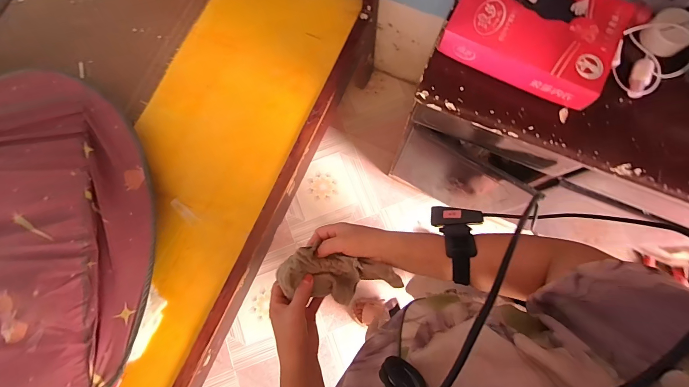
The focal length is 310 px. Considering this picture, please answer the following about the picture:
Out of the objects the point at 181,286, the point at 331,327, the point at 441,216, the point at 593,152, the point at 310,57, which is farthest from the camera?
the point at 331,327

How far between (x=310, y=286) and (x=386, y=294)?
1.03 m

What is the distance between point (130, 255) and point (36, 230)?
0.36m

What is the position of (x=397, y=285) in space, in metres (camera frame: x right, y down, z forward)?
(0.073, 0.127, 0.431)

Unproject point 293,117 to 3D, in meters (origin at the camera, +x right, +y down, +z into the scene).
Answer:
(-0.186, -0.276, 1.125)

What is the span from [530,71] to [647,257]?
1257 mm

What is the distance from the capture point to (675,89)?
715 mm

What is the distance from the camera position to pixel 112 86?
1.18 meters

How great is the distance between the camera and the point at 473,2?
2.285 feet

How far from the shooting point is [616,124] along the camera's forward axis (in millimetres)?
708

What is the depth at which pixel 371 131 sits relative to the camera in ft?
5.13

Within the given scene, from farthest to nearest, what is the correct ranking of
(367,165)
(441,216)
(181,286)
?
(367,165) > (181,286) > (441,216)

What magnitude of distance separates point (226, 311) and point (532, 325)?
97.8 cm

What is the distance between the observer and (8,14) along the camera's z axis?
4.362ft

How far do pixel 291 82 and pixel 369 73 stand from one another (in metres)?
0.61

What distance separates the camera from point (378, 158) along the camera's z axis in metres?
1.55

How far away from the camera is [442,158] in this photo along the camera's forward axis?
145.9 cm

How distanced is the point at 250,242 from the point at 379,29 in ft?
3.54

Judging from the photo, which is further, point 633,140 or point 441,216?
point 633,140

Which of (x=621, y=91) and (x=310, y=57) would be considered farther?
(x=310, y=57)

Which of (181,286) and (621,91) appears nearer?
(621,91)

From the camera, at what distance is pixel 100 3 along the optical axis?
134.6cm

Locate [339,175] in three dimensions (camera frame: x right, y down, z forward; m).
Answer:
(-0.023, -0.092, 1.565)
